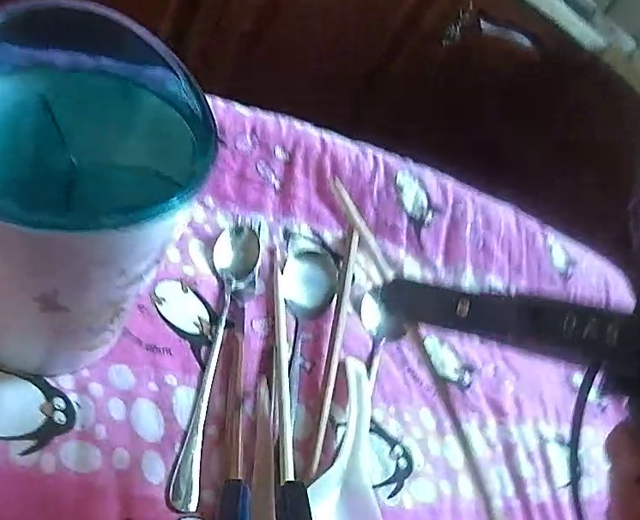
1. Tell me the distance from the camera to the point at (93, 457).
Maybe 20.9 centimeters.
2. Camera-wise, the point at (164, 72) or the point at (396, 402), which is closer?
Closer: the point at (164, 72)
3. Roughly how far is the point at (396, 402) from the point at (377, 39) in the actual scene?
Around 82.6 centimeters, point to point.
